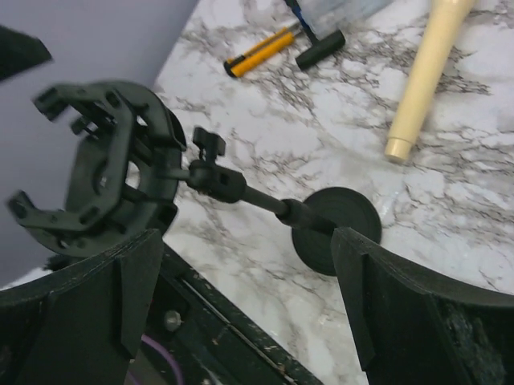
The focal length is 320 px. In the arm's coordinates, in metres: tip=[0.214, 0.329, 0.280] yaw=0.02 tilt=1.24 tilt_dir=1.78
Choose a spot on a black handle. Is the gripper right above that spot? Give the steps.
Black handle: at (320, 50)
Going straight down, the gripper lands at: (365, 272)
Offset right in the image: about -0.019 m
Offset up in the image: about 0.303 m
Image right, in the arm's axes = (cos(yaw), sin(yaw)) = (cos(0.02), sin(0.02)) = (1.000, 0.020)
Image up, in the arm's axes = (-sin(yaw), cos(yaw)) = (-0.020, 1.000)
Move = offset right * image right + offset up * image up = -0.019 * (1.000, 0.020) + 0.303 * (-0.020, 1.000) = (-0.025, 0.303) m
Goal = tip + move = (0.214, 0.329) + (-0.025, 0.303) = (0.189, 0.632) m
Length of the move = sqrt((-0.025)^2 + 0.303^2) = 0.304 m
Lined up (within 0.02 m)? 0.304 >= 0.02, so no
